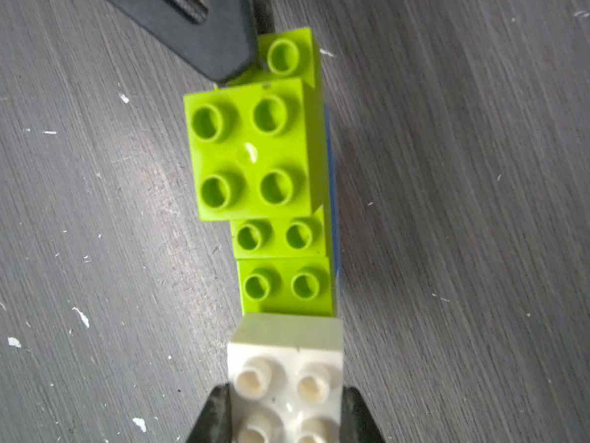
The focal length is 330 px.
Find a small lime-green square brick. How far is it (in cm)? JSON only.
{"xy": [289, 287], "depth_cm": 10.0}
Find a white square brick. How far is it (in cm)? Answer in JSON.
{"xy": [286, 351], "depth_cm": 8.7}
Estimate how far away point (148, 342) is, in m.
0.211
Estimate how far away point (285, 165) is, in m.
0.083
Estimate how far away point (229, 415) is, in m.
0.087
